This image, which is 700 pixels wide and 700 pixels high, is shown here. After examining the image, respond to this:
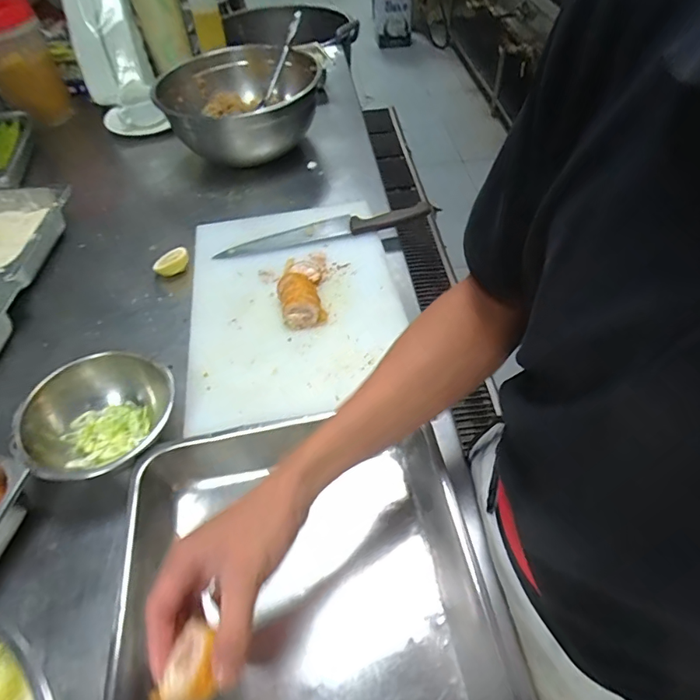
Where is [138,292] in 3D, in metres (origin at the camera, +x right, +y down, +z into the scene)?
(-0.347, -0.094, 0.790)

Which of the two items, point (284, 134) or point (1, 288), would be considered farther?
point (284, 134)

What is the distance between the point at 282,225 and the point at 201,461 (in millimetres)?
474

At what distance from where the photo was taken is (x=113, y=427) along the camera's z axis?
607 mm

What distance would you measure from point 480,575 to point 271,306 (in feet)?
1.504

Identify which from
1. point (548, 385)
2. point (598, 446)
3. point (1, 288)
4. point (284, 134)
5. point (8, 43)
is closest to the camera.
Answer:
point (598, 446)

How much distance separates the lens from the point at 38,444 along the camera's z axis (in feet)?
1.834

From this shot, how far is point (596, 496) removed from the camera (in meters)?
0.233

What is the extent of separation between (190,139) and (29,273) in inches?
17.19

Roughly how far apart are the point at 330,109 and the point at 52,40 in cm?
93.4

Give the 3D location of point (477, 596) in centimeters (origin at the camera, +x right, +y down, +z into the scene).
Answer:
(12.2, 23.6, 46.1)

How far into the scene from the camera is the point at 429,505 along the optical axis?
51.6 centimetres

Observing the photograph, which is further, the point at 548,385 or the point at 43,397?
the point at 43,397

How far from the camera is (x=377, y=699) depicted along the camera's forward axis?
16.53 inches

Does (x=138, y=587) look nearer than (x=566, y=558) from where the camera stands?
No

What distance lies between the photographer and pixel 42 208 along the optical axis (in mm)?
930

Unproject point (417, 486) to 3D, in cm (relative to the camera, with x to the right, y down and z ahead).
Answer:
(7.4, 14.9, 52.8)

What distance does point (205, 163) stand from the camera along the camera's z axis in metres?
1.078

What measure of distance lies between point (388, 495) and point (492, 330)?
0.937ft

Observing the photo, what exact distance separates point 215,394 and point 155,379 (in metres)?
0.081

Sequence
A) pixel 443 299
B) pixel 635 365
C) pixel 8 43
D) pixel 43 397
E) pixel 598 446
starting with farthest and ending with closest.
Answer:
pixel 8 43 → pixel 43 397 → pixel 443 299 → pixel 598 446 → pixel 635 365

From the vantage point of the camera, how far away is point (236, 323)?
27.81 inches

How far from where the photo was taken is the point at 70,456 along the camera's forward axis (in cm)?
57.3
